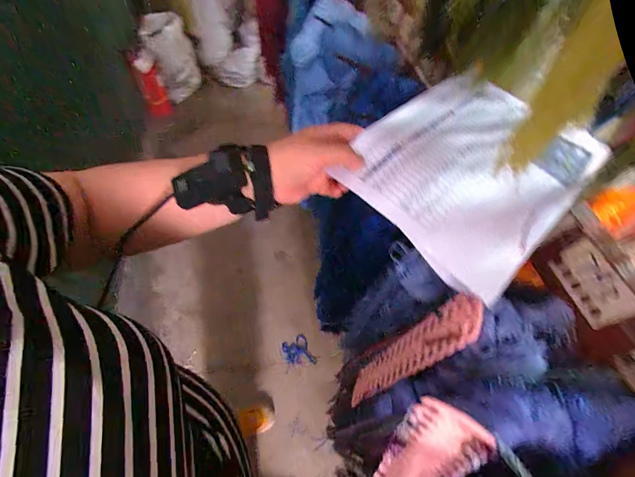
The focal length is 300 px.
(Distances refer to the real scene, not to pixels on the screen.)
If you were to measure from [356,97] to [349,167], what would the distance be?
0.40 m

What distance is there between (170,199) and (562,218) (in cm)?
40.0

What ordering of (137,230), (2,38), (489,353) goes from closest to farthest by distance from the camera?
1. (2,38)
2. (489,353)
3. (137,230)

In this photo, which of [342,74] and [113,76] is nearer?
[113,76]

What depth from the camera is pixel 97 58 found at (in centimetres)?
18.8

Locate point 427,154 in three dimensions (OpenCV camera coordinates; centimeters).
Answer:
(12.2, -9.3, 33.7)

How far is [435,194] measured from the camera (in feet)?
1.01

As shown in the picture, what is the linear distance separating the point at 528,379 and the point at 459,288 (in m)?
0.10

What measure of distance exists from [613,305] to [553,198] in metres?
0.12

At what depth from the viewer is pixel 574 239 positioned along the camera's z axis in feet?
1.03

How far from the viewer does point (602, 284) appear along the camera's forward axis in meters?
0.29

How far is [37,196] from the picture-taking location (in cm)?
26.1

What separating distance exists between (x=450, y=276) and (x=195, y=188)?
0.26 m

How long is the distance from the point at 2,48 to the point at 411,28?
565 millimetres

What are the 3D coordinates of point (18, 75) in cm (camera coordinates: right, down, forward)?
(-22.5, -12.2, 22.8)

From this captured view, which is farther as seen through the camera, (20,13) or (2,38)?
(2,38)

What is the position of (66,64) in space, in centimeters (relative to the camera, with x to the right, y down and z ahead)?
(-16.9, -11.7, 20.4)

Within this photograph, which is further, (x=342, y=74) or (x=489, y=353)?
(x=342, y=74)

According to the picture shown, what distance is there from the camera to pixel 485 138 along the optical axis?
1.205 feet

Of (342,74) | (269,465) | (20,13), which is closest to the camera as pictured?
(20,13)

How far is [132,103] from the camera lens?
0.801 ft

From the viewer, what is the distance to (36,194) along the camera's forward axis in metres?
0.26

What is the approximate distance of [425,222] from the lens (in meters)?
0.30
